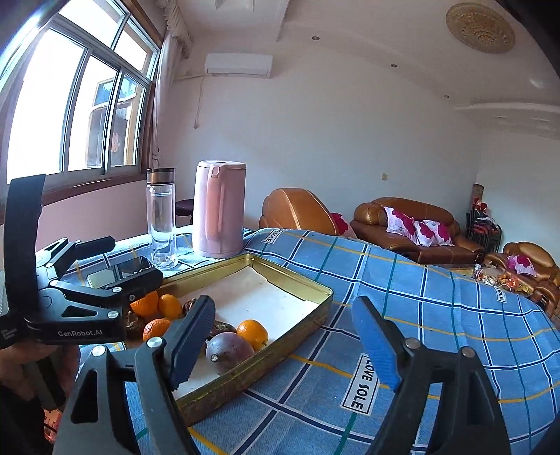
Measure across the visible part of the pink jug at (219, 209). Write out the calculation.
True span ~ 12.6 cm
Edges: (193, 208), (244, 210)
Span in pixels = sqrt((244 - 193)**2 + (210 - 208)**2) = 51 px
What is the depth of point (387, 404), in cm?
17.0
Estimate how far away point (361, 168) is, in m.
2.604
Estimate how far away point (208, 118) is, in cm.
213.2
